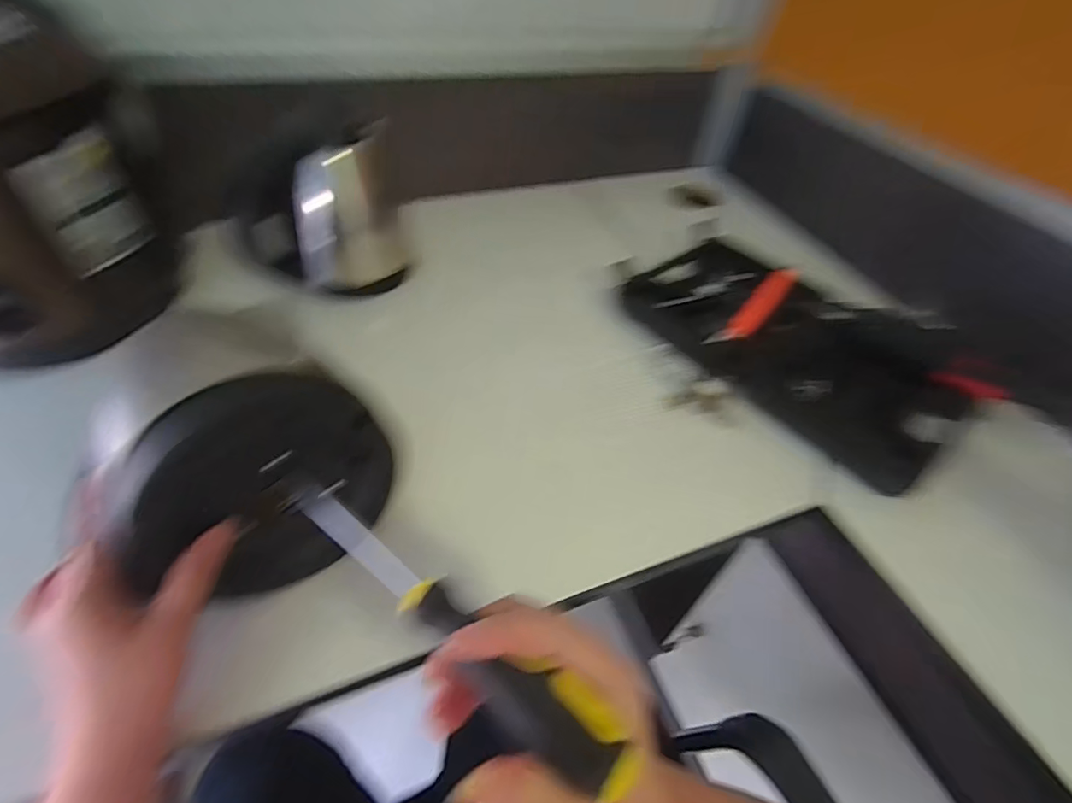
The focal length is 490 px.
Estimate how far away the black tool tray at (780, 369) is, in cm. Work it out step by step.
Edge pixels: (630, 275), (921, 474)
True span: about 37.6 cm
Span in pixels = sqrt((921 - 630)^2 + (474 - 275)^2) = 353 px
Distance = focal length * true span / span in pixels = 490 * 37.6 / 353 = 52.2 cm
